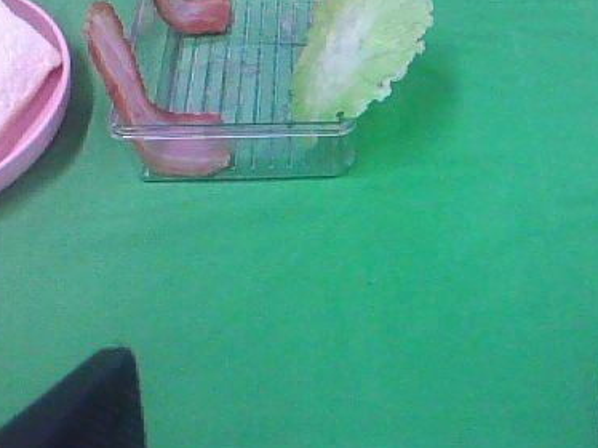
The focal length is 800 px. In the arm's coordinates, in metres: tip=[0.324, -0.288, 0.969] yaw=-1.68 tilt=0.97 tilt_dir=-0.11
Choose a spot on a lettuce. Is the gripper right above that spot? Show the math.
Lettuce: at (373, 18)
Going straight down, the gripper lands: below the image
Error right in the image ≈ 0.013 m
Error up in the image ≈ 0.290 m
Image right, in the arm's axes = (cos(yaw), sin(yaw)) = (cos(-1.68), sin(-1.68)) = (-0.109, -0.994)
Image up, in the arm's axes = (-sin(yaw), cos(yaw)) = (0.994, -0.109)
Move = error right × image right + error up × image up = 0.013 × (-0.109, -0.994) + 0.290 × (0.994, -0.109) = (0.287, -0.045) m
Goal = tip + move = (0.324, -0.288) + (0.287, -0.045) = (0.611, -0.333) m
Distance to move = √(0.287² + (-0.045)²) = 0.291 m
Lined up (within 0.02 m)? 0.291 ≥ 0.02, so no
